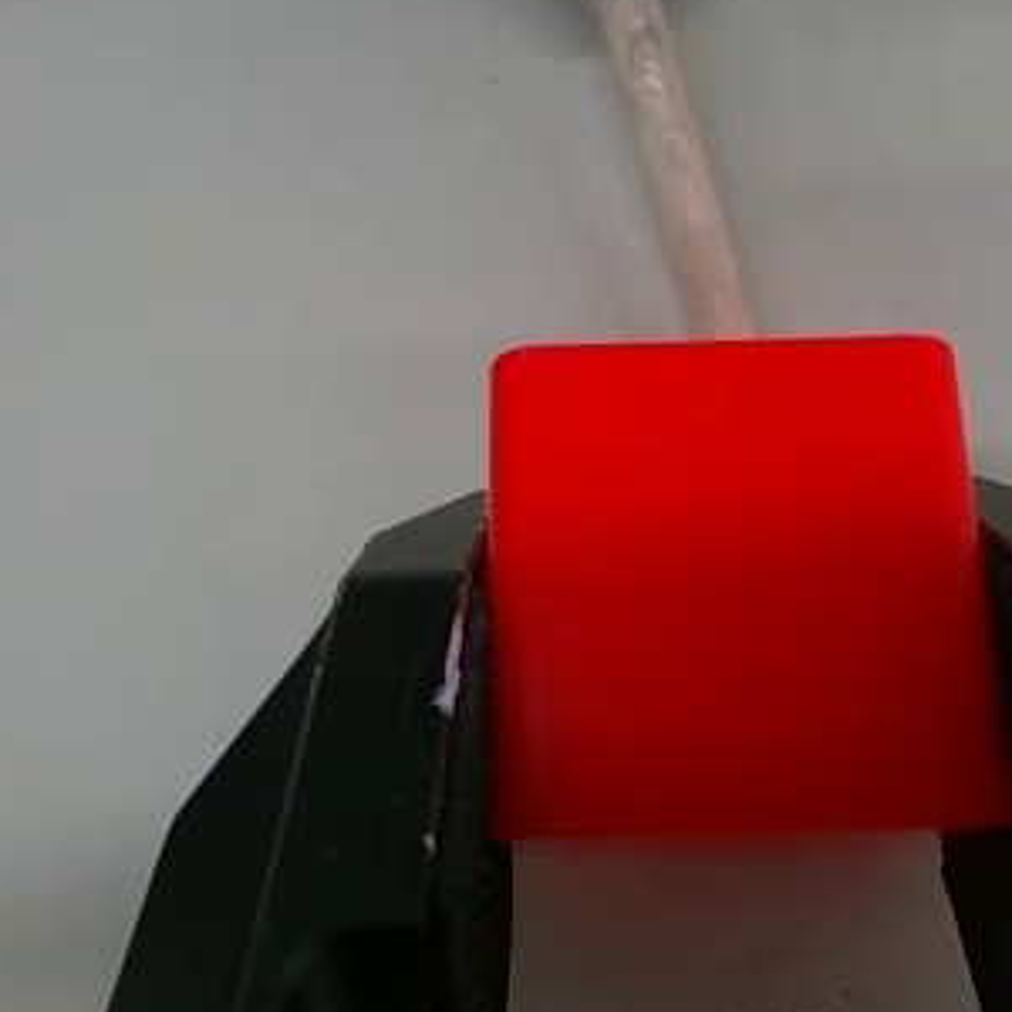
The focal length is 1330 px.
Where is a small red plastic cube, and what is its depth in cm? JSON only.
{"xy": [737, 581], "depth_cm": 7.6}
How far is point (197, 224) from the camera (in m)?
0.11
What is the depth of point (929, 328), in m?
0.11
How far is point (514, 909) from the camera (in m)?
0.09
